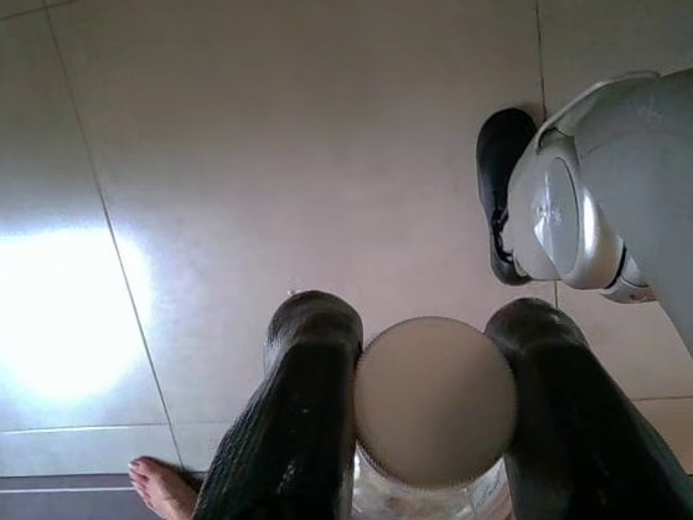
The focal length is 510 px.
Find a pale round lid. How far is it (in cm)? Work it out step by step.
Location: (434, 391)
Endpoints: (435, 318), (435, 485)
Apparent size = 485 − 318 = 167 px
True size ≈ 2.6 cm
Depth = focal length × true size ÷ apparent size = 510 × 2.6 ÷ 167 = 7.9 cm
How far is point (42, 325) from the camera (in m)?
0.772
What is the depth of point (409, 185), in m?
0.619
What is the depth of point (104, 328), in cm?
75.1
